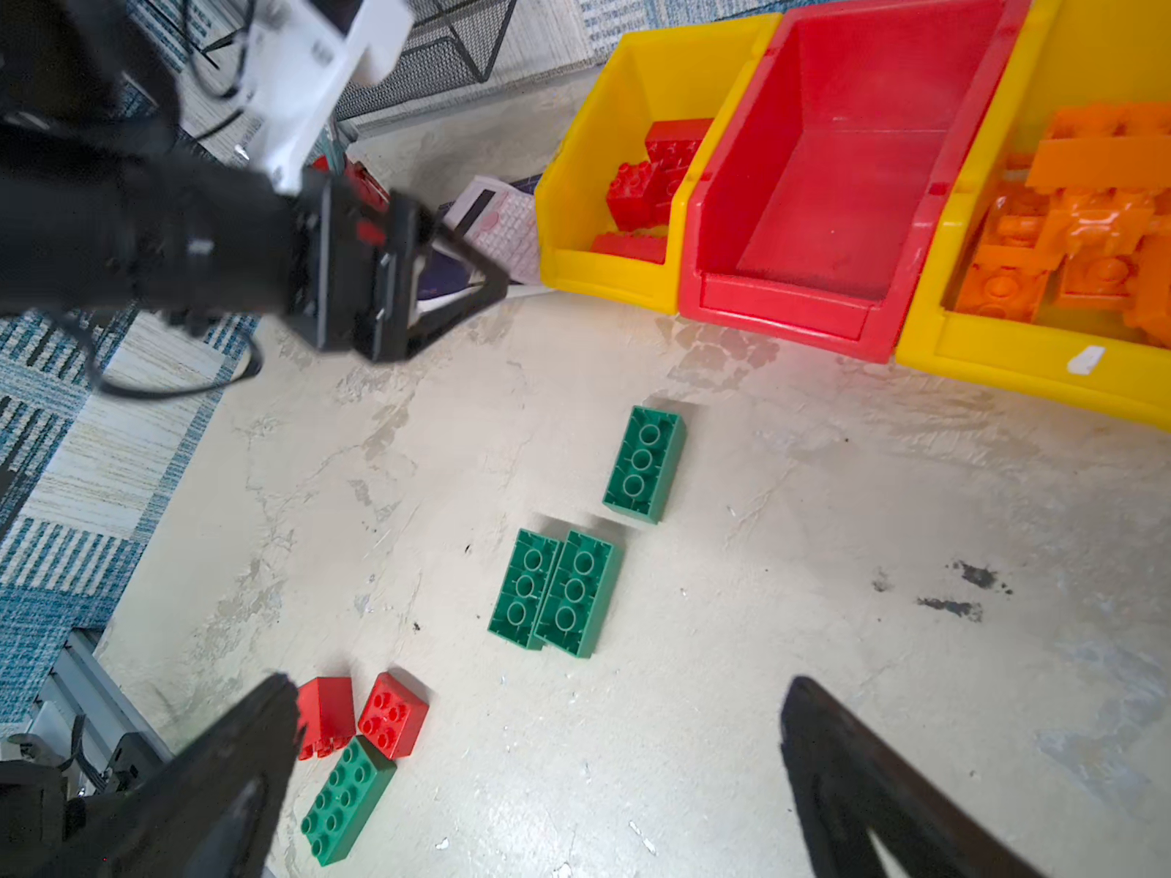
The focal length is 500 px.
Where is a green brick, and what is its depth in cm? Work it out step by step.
Location: (345, 803)
Opposite edges: (322, 789), (369, 816)
Apparent span = √((369 - 322)² + (816 - 789)²) = 54 px
Actual span ≈ 3.6 cm
Distance from the camera = focal length · actual span / apparent span = 500 · 3.6 / 54 = 33.3 cm
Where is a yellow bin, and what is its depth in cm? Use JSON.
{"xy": [681, 71], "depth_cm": 36.8}
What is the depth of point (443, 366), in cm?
45.7
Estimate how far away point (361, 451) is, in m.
0.468
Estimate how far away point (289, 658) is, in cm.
41.5
